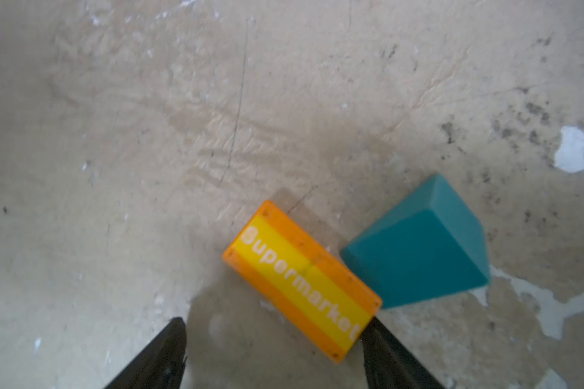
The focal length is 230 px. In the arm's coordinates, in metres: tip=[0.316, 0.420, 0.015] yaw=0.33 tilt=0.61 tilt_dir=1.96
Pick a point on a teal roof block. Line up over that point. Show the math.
Teal roof block: at (415, 252)
Going straight down, the gripper lands at: (270, 326)
Error right in the image ≈ 0.053 m
Error up in the image ≈ 0.031 m
Image right, in the arm's axes = (cos(yaw), sin(yaw)) = (cos(0.33), sin(0.33)) = (0.946, 0.324)
Image up, in the arm's axes = (-sin(yaw), cos(yaw)) = (-0.324, 0.946)
Move = error right × image right + error up × image up = 0.053 × (0.946, 0.324) + 0.031 × (-0.324, 0.946) = (0.040, 0.046) m
New position = tip + move = (0.316, 0.420) + (0.040, 0.046) = (0.356, 0.466) m
Distance to move = √(0.040² + 0.046²) = 0.061 m
Lined up to begin with (within 0.02 m)? 0.061 ≥ 0.02, so no
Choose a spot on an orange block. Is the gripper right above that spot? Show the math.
Orange block: at (302, 280)
Going straight down, the gripper lands at: (270, 326)
Error right in the image ≈ 0.013 m
Error up in the image ≈ 0.020 m
Image right, in the arm's axes = (cos(yaw), sin(yaw)) = (cos(0.33), sin(0.33)) = (0.946, 0.324)
Image up, in the arm's axes = (-sin(yaw), cos(yaw)) = (-0.324, 0.946)
Move = error right × image right + error up × image up = 0.013 × (0.946, 0.324) + 0.020 × (-0.324, 0.946) = (0.006, 0.023) m
New position = tip + move = (0.316, 0.420) + (0.006, 0.023) = (0.322, 0.443) m
Distance to move = √(0.006² + 0.023²) = 0.024 m
Lined up (within 0.02 m)? 0.024 ≥ 0.02, so no
